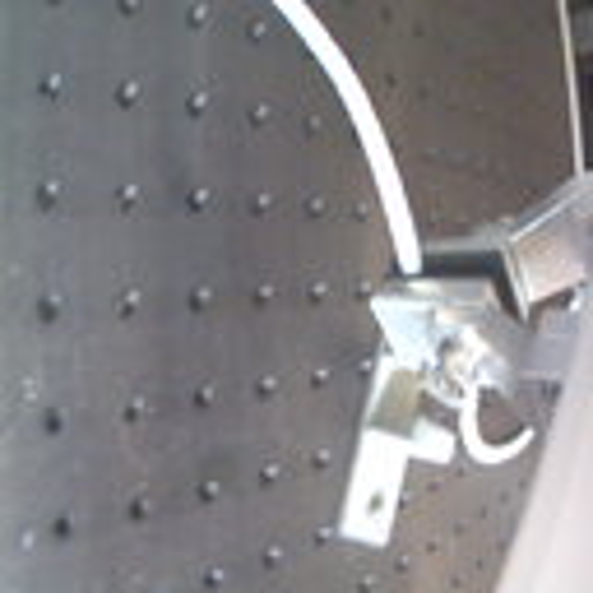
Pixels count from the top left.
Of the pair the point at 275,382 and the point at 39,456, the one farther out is the point at 275,382.
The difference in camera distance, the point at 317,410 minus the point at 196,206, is 3 cm.
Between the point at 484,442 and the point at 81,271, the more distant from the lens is the point at 484,442.
